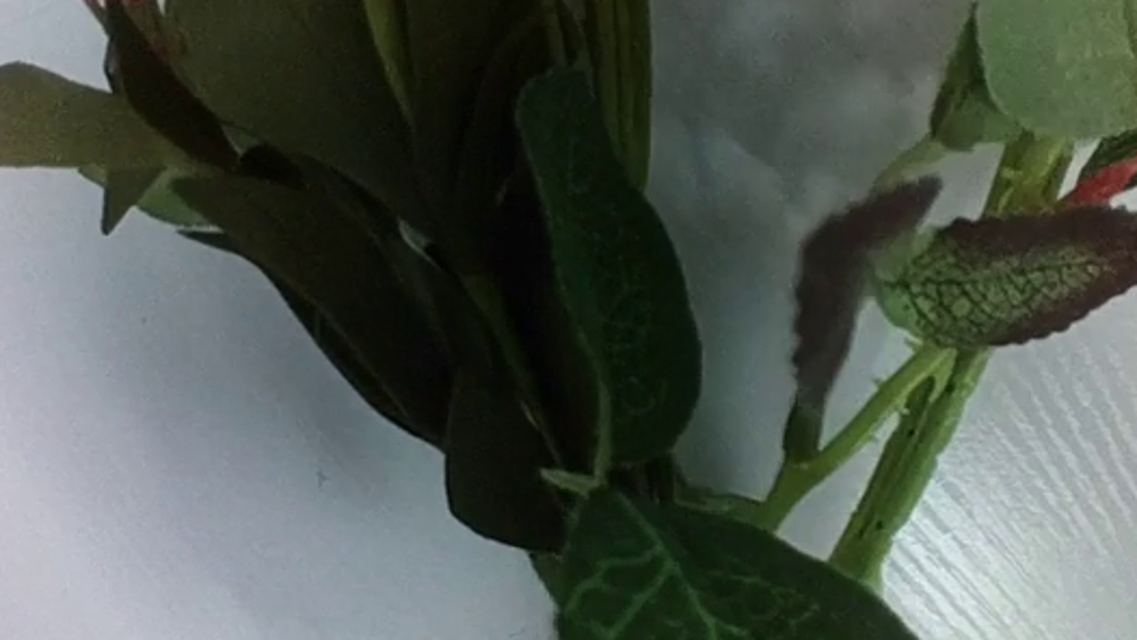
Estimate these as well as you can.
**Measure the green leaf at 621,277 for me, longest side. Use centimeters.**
3.8 cm

